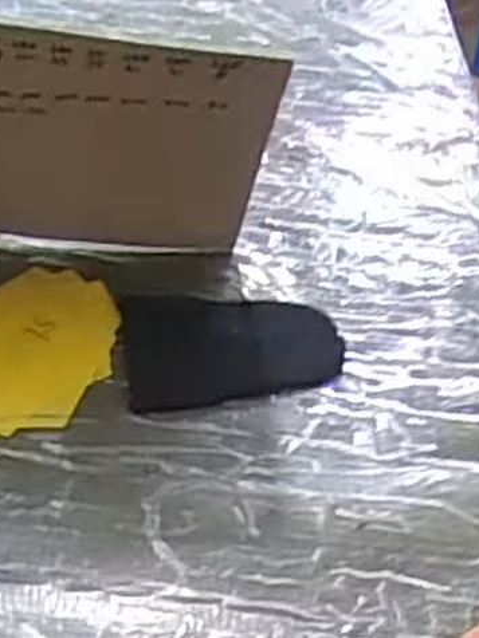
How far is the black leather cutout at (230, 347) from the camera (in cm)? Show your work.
Endpoints: (123, 363), (343, 339)
Physical size ≈ 12.7 cm
Apparent size = √((343 - 123)² + (363 - 339)²) = 221 px
Focal length ≈ 1010 px
Depth = focal length × physical size / apparent size = 1010 × 12.7 / 221 = 58.0 cm
